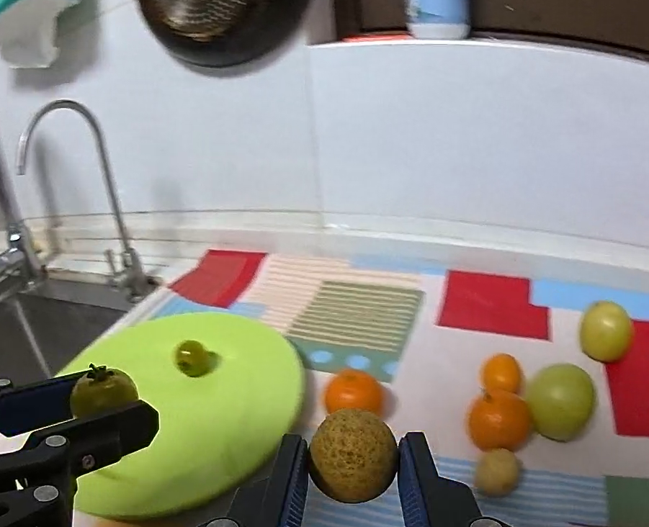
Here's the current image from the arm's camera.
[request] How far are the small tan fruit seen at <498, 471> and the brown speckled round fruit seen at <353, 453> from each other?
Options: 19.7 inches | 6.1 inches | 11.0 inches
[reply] 6.1 inches
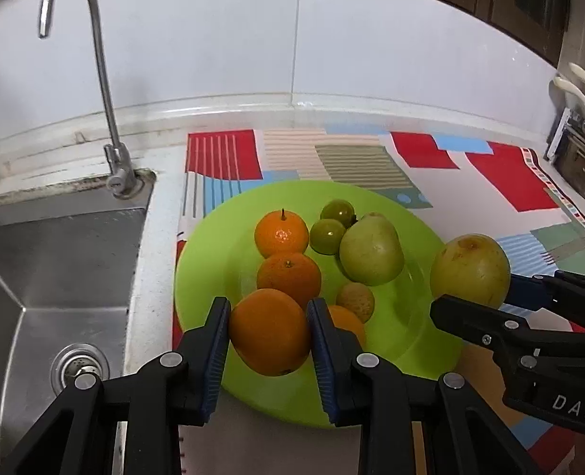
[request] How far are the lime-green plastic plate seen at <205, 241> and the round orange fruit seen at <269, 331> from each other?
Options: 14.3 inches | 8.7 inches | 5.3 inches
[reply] 5.3 inches
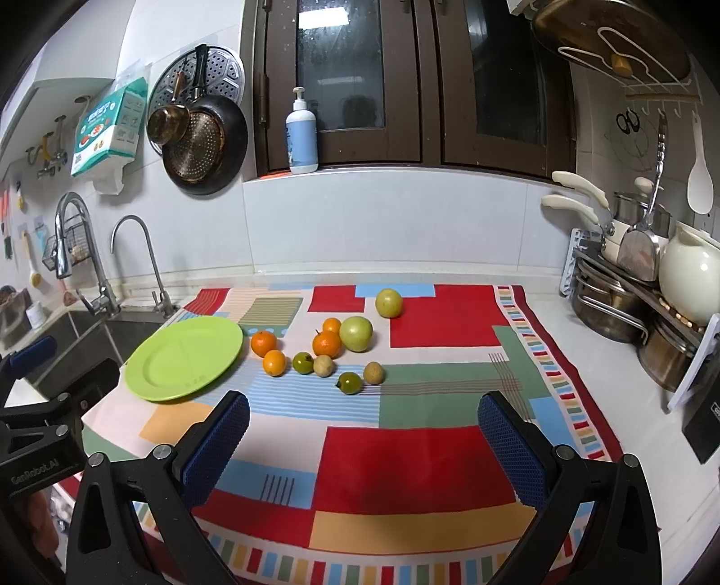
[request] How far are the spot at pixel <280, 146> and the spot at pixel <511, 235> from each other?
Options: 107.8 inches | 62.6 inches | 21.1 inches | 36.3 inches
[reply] 21.1 inches
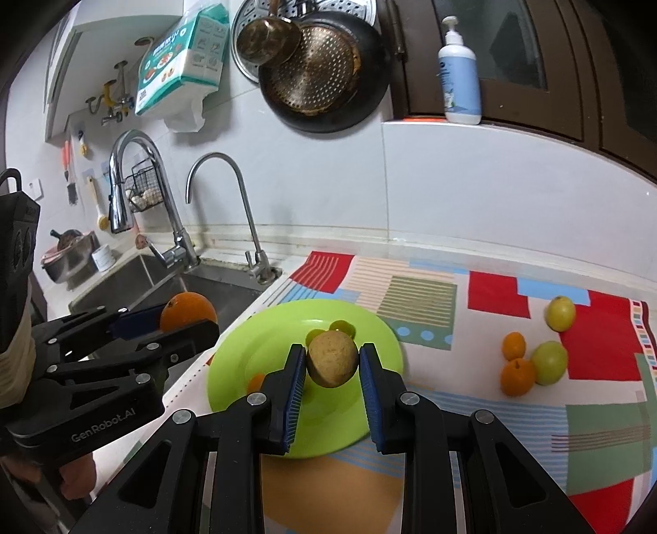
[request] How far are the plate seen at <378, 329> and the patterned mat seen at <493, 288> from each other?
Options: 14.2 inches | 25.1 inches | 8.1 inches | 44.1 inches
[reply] 8.1 inches
